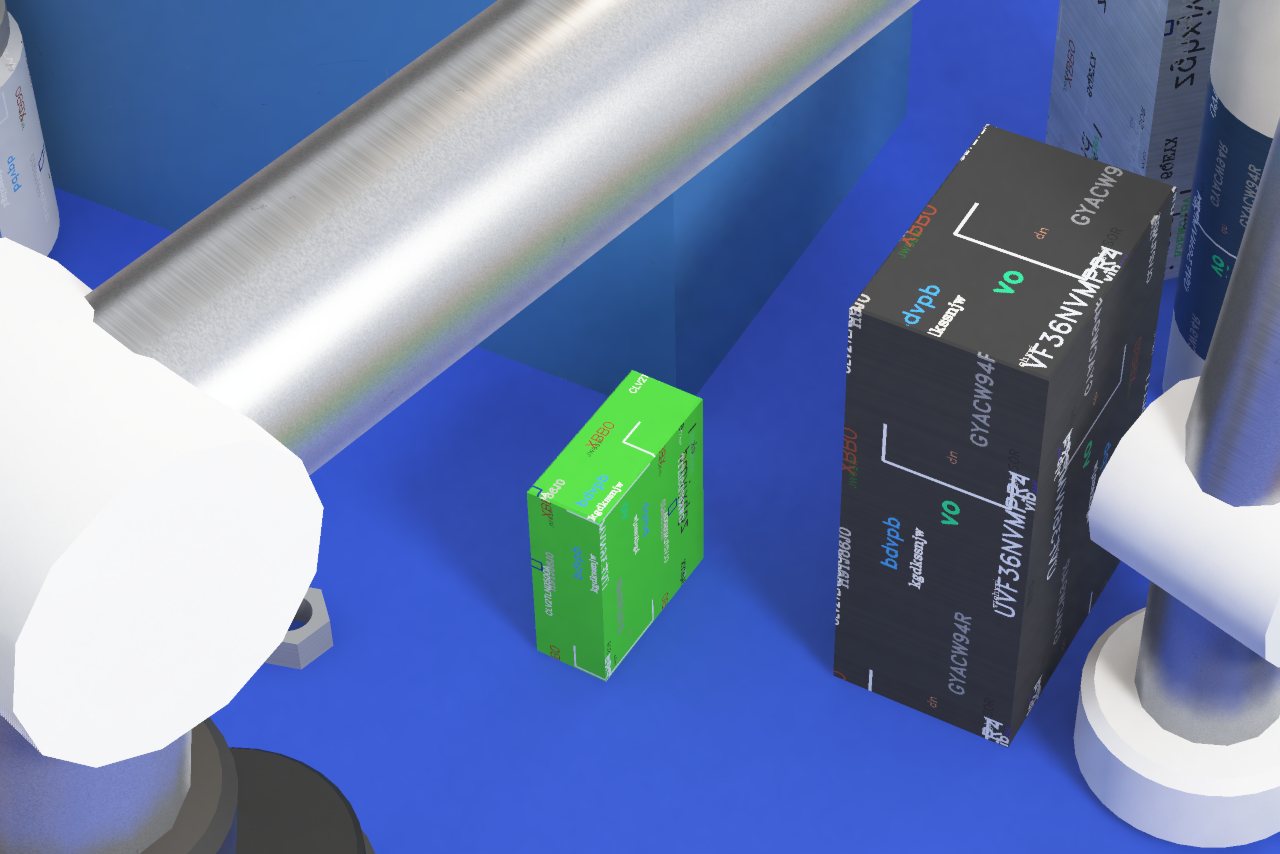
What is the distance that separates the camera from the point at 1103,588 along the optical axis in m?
1.043

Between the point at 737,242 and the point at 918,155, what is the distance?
0.141m

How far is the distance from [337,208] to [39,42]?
26.57 inches

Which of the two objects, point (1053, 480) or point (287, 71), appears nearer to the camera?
point (1053, 480)

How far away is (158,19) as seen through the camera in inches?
43.45

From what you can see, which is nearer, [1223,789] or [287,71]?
[1223,789]

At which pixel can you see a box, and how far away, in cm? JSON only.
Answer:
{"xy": [617, 524], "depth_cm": 97.6}

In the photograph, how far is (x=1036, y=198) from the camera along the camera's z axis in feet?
3.044

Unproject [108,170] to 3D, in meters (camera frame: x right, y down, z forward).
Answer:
(-0.210, -0.101, 1.180)

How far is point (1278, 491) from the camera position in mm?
873

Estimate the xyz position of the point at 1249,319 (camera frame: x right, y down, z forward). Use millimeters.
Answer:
(174, -31, 851)

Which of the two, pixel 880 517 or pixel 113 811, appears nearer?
pixel 113 811

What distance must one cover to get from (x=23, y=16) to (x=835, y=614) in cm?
39.1

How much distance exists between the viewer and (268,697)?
1018mm

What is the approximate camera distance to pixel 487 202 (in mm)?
517

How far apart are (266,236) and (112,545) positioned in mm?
67

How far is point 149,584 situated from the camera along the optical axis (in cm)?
47.7

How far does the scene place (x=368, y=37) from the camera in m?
1.052
